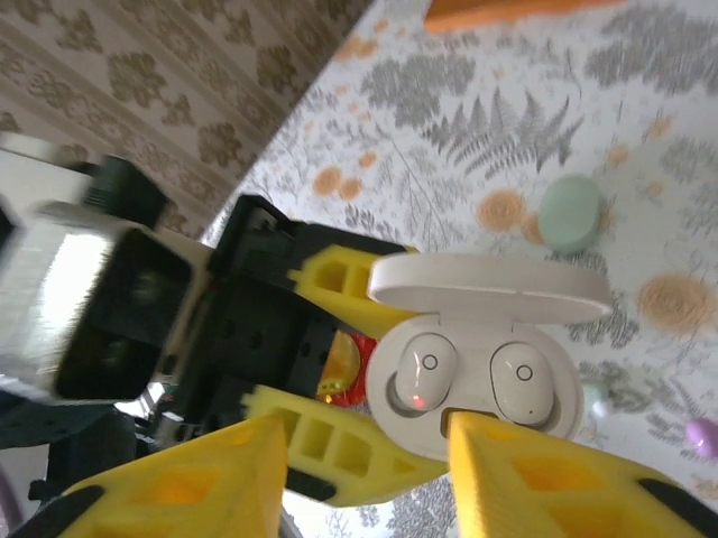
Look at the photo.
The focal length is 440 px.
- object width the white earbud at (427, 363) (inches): 0.6
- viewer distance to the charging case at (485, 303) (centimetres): 10.9
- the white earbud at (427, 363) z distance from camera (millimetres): 120
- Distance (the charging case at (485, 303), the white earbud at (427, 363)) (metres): 0.024
